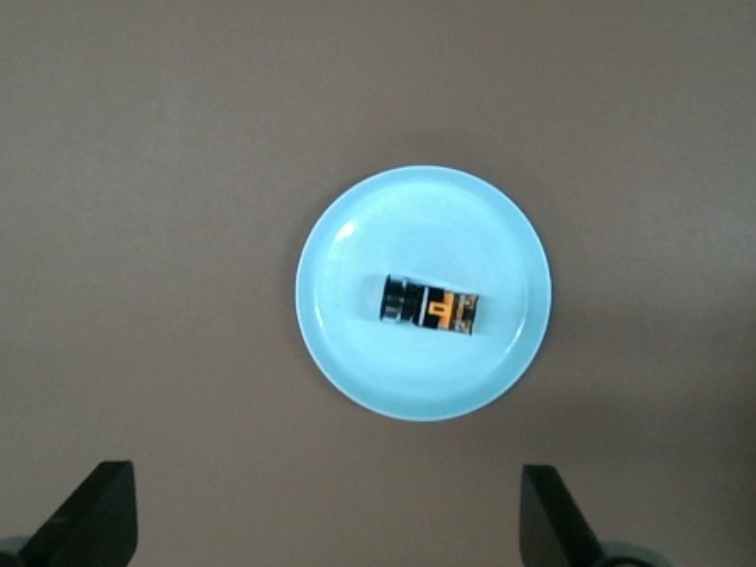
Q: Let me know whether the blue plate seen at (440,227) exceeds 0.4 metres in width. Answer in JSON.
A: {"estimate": false}
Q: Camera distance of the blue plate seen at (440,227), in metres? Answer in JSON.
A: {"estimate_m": 0.487}
